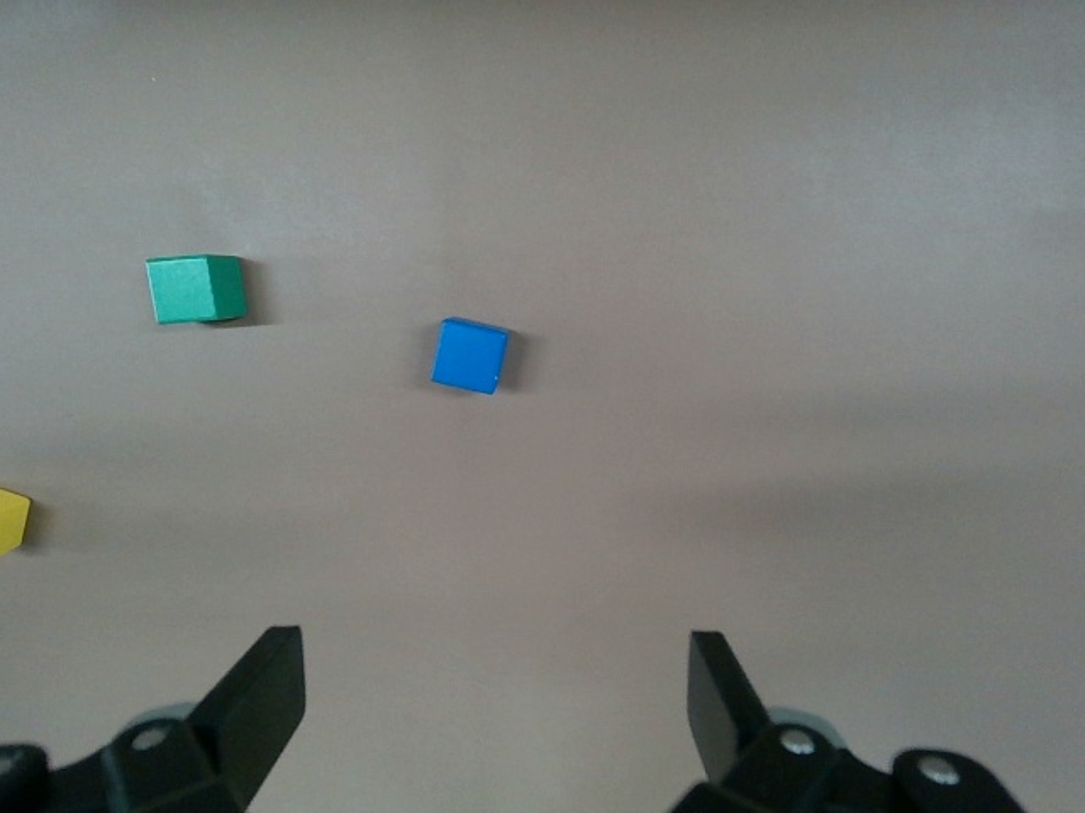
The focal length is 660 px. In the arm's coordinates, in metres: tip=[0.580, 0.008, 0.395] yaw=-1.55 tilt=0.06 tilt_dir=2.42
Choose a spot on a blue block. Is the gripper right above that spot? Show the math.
Blue block: at (468, 359)
Spot straight below the gripper: (548, 403)
Gap right in the picture: about -0.059 m
Gap up in the picture: about 0.042 m
Picture right, in the arm's axes = (cos(yaw), sin(yaw)) = (cos(-1.55), sin(-1.55)) = (0.021, -1.000)
Picture up, in the arm's axes = (-sin(yaw), cos(yaw)) = (1.000, 0.021)
Move = gap right * picture right + gap up * picture up = -0.059 * (0.021, -1.000) + 0.042 * (1.000, 0.021) = (0.041, 0.060) m
New position = tip + move = (0.580, 0.008) + (0.041, 0.060) = (0.621, 0.068) m
Length of the move = sqrt(0.041^2 + 0.060^2) = 0.073 m
Lined up (within 0.02 m)? 0.073 >= 0.02, so no
